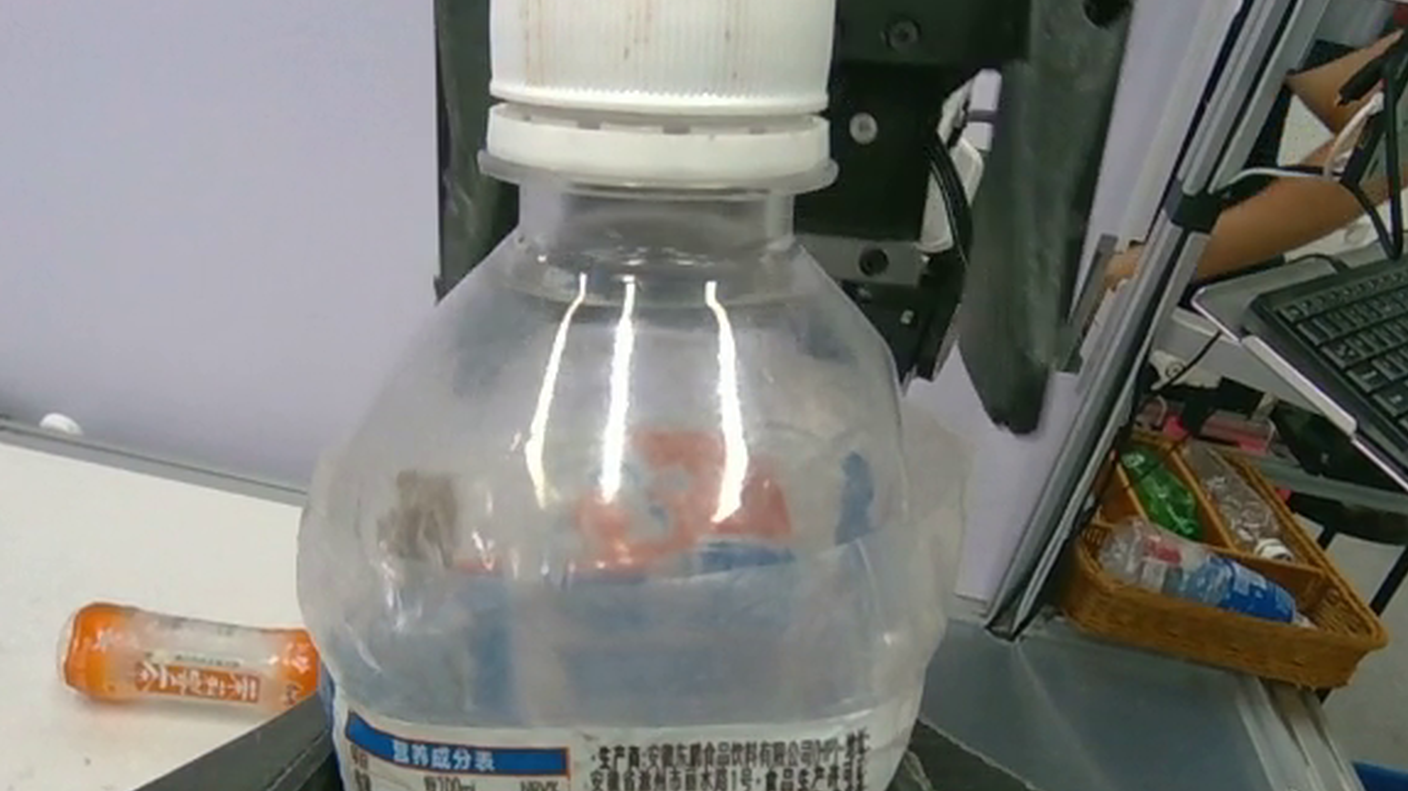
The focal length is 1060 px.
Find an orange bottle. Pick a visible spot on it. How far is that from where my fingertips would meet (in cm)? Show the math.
Where the fingertips would meet: pixel (625, 662), depth ≈ 14.9 cm
Orange bottle: pixel (138, 652), depth ≈ 71.6 cm
Forward = object depth - fingertip depth = 71.6 - 14.9 = 56.7 cm
Right of the fingertips ≈ -35.1 cm
Down from the fingertips ≈ 5.8 cm
Distance = sqrt(forward^2 + right^2 + down^2) = sqrt(56.7^2 + (-35.1)^2 + 5.8^2) = 66.9 cm
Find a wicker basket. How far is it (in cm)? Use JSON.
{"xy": [1291, 652], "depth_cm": 95.6}
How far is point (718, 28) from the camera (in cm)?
7.9
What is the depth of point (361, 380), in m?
0.96
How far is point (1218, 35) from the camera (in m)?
0.72
